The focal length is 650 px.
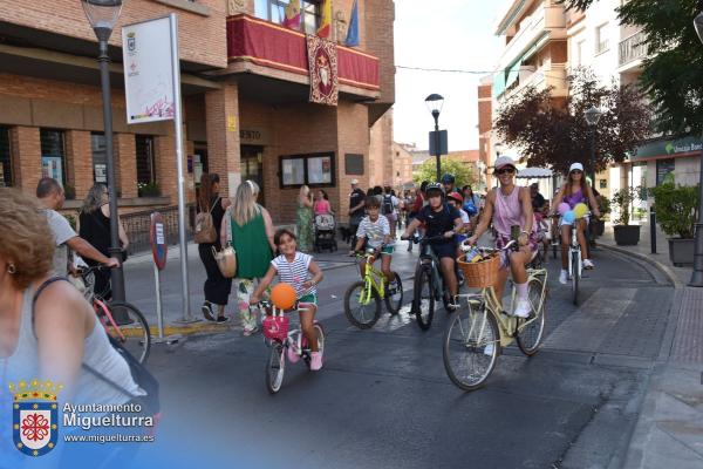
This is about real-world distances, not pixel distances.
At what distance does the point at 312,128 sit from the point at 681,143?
15.1 meters

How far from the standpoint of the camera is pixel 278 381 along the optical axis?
5.34 metres

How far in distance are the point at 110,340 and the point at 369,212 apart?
6.07 meters

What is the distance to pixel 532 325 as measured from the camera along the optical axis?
631 cm

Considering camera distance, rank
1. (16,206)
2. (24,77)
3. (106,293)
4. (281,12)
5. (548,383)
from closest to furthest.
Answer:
(16,206)
(548,383)
(106,293)
(24,77)
(281,12)

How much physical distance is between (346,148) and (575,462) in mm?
18898

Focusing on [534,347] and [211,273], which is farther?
[211,273]

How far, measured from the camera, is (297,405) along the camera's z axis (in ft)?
16.5

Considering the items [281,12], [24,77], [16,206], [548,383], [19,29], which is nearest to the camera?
[16,206]

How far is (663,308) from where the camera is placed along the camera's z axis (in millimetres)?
8297

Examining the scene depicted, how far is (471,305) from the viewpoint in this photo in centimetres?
526

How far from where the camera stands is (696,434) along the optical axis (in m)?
4.02

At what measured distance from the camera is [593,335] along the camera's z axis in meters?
6.98

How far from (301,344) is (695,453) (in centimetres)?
318

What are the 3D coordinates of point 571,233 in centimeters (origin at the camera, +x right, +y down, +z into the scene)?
(309, -1, 909)

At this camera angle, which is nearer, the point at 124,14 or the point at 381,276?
the point at 381,276

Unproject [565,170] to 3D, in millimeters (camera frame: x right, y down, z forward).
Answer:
(7405, -2212, 22422)

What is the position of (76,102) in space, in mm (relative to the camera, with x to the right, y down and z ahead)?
(-7042, -3378, 16594)

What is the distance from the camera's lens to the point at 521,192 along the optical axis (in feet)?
20.3

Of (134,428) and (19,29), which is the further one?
(19,29)

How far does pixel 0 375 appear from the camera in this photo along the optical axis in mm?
1862

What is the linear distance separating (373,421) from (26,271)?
320 centimetres

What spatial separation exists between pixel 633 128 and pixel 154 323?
18.7 metres
